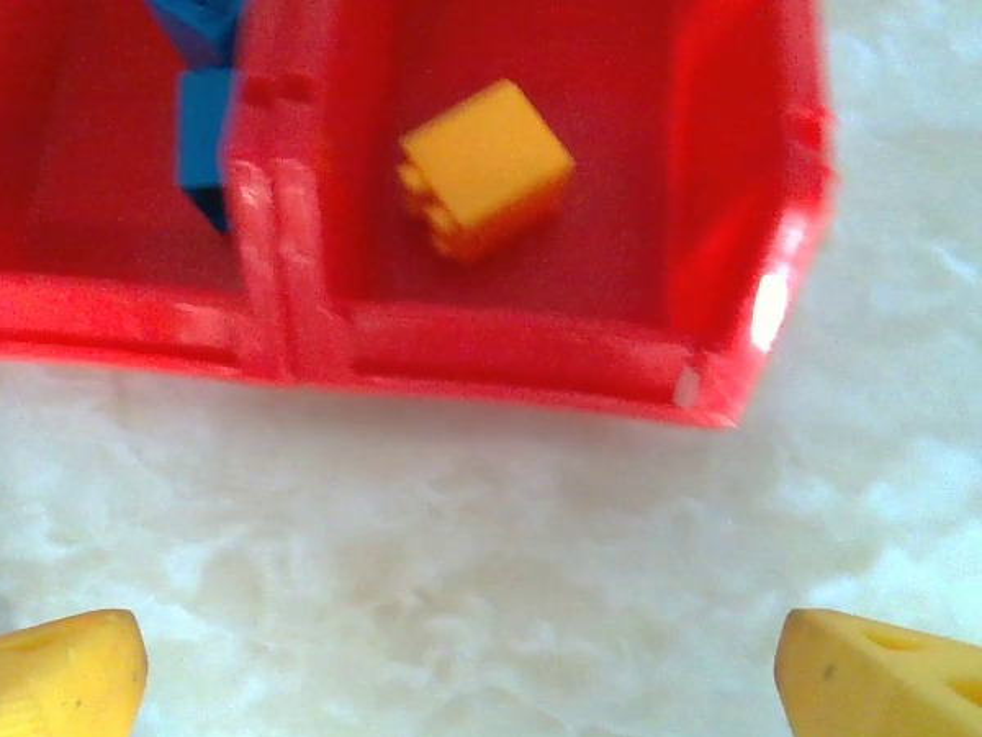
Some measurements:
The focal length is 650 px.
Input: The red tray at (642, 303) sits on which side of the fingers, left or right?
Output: Right, that's it.
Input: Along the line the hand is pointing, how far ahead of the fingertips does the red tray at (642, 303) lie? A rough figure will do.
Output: 13 centimeters from the fingertips.
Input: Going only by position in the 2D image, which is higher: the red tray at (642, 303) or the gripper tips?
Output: The red tray at (642, 303) is higher in the 2D image.
